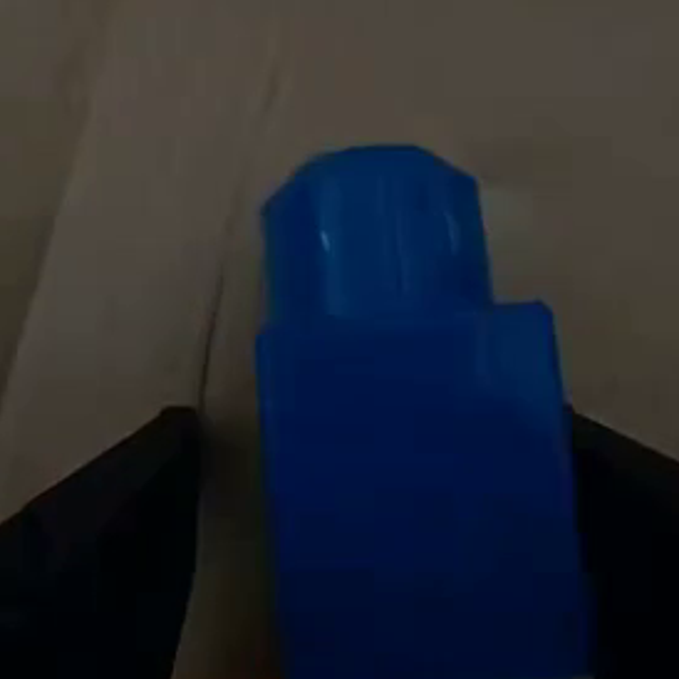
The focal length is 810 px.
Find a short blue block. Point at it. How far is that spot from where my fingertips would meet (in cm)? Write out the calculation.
Where the fingertips would meet: at (375, 452), depth ~ 11.0 cm
Short blue block: at (417, 442), depth ~ 8.0 cm
Forward = object depth - fingertip depth = 8.0 - 11.0 = -3.0 cm
Right of the fingertips ~ 0.2 cm
Down from the fingertips ~ -0.6 cm
Total distance = sqrt(forward**2 + right**2 + down**2) = sqrt((-3.0)**2 + 0.2**2 + (-0.6)**2) = 3.1 cm
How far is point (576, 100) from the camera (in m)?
0.120
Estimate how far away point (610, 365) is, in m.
0.116
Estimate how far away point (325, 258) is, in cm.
8.7
